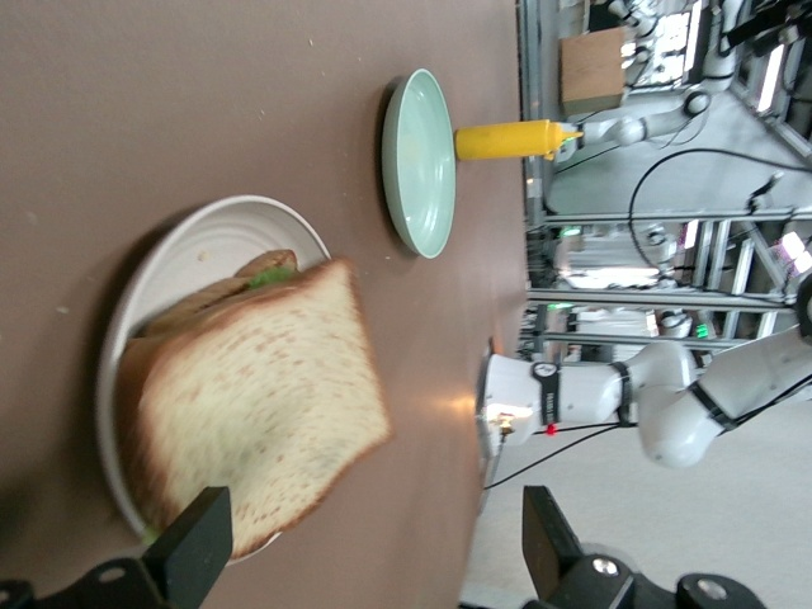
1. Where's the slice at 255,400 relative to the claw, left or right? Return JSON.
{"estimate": "left"}
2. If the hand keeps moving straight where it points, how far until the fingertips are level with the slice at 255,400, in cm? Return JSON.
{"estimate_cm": 6.7}
